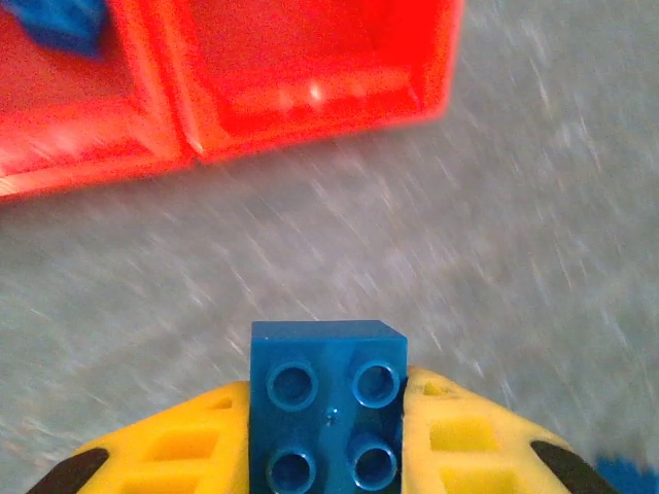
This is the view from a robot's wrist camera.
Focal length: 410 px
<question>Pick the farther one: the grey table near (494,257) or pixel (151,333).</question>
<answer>grey table near (494,257)</answer>
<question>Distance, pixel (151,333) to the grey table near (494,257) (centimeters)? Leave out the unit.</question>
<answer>17.6</answer>
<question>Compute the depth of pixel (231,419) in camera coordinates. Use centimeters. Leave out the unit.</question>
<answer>7.1</answer>
